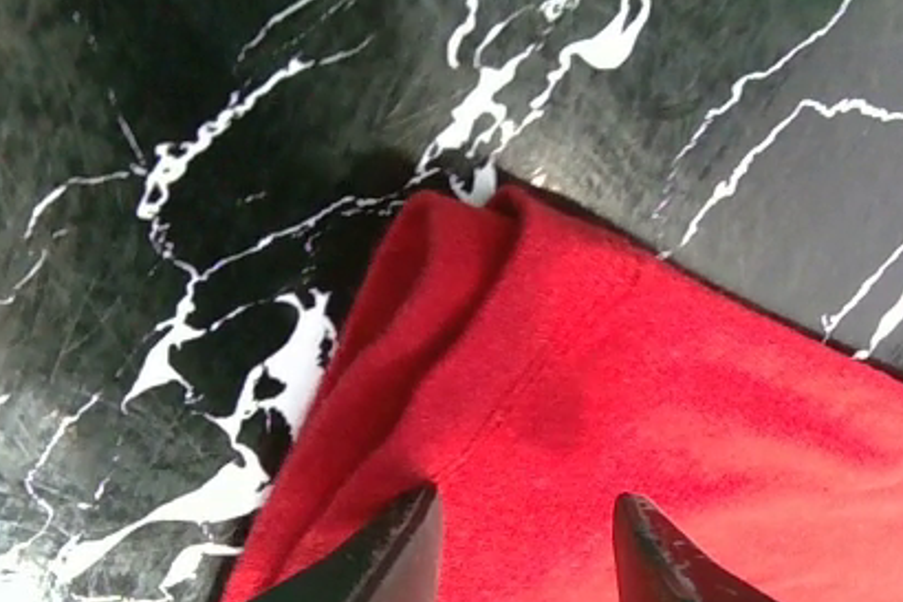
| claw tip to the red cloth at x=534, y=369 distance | 2.5 centimetres |
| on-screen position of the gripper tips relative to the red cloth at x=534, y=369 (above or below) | below |
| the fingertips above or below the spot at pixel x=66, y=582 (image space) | above |
